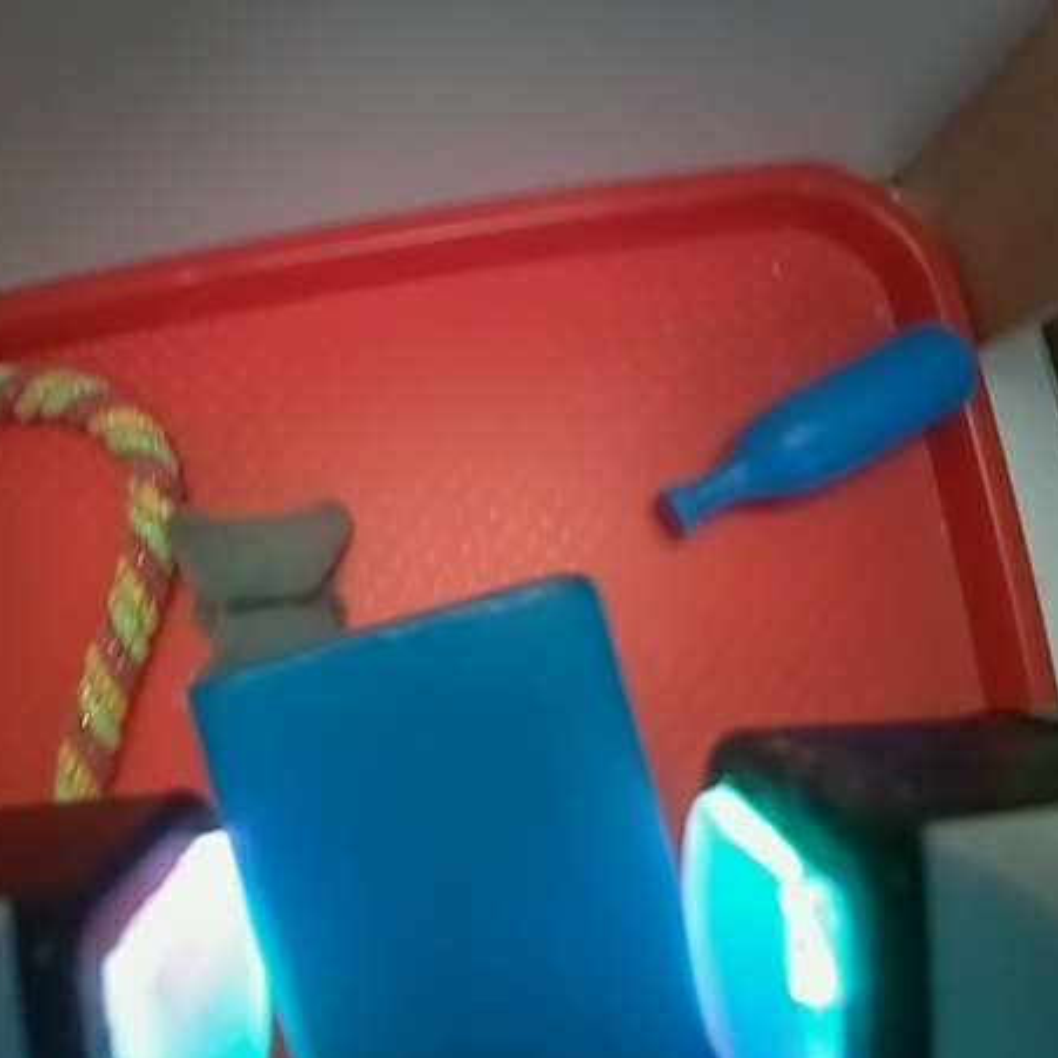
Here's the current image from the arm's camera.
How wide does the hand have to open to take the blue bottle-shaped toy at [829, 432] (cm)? 3.3
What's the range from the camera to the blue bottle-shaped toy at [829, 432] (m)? 0.250
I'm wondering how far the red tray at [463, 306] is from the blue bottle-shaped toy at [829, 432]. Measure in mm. 134
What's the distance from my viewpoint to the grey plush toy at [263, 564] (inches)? 9.5
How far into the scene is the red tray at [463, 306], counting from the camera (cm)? 28.0
